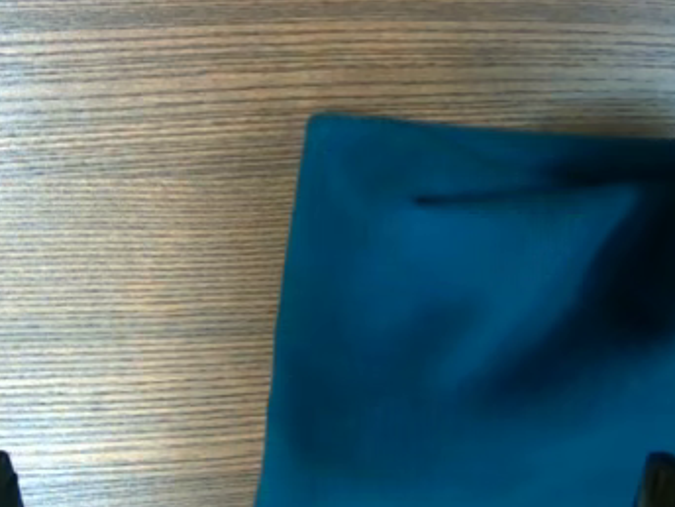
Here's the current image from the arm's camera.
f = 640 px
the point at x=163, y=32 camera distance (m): 0.18
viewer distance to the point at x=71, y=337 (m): 0.20
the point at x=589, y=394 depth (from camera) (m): 0.22
